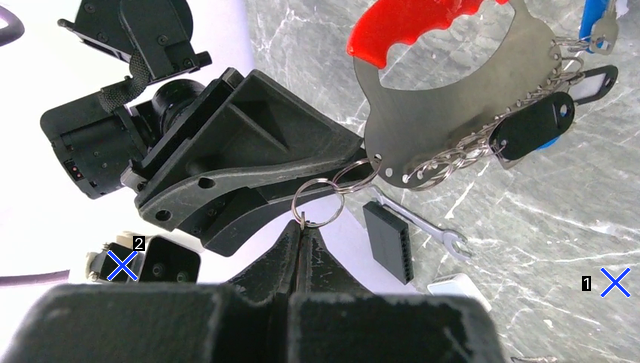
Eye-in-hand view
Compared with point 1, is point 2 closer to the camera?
Yes.
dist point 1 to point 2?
42.4 cm.
